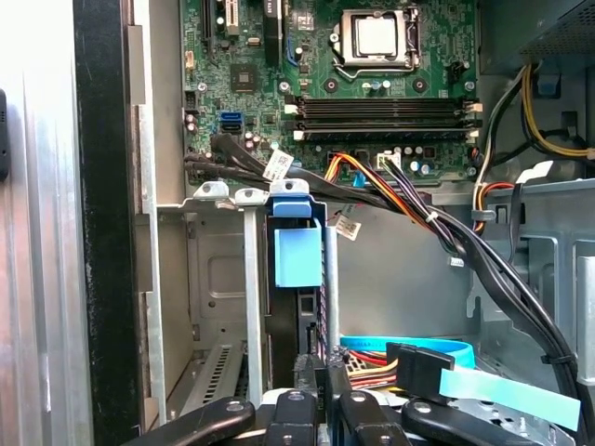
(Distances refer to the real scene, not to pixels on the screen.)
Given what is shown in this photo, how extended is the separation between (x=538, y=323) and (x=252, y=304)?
16.2 centimetres

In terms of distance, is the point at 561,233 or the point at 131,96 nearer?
the point at 131,96

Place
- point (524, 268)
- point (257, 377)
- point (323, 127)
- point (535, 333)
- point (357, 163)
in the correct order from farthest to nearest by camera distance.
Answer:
point (524, 268), point (323, 127), point (357, 163), point (535, 333), point (257, 377)

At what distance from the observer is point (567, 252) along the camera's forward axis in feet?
0.72

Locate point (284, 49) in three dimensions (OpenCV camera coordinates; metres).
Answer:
(-0.010, -0.138, 0.285)

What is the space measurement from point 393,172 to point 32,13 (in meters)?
0.32

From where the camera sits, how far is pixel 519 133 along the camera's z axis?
1.047 ft

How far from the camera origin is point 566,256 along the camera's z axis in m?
0.22

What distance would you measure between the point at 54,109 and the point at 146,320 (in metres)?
0.25

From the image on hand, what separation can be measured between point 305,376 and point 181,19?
11.28 inches

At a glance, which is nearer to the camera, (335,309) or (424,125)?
(335,309)

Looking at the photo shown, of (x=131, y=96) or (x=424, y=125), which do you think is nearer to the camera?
(x=131, y=96)

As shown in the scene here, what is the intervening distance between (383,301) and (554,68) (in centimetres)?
25.0

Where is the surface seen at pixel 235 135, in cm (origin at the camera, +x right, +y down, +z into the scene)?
(-5.0, -7.4, 29.6)

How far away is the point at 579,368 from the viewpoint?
0.563 ft

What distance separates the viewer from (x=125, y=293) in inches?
5.59

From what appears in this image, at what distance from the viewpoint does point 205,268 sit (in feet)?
1.03

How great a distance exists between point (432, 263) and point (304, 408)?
0.845ft

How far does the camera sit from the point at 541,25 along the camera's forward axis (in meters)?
0.25

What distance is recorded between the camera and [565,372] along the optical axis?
196 mm

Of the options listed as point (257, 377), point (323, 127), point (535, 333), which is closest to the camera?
point (257, 377)

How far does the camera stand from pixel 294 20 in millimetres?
299

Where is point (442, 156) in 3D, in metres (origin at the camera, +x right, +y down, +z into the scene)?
(0.122, -0.060, 0.311)
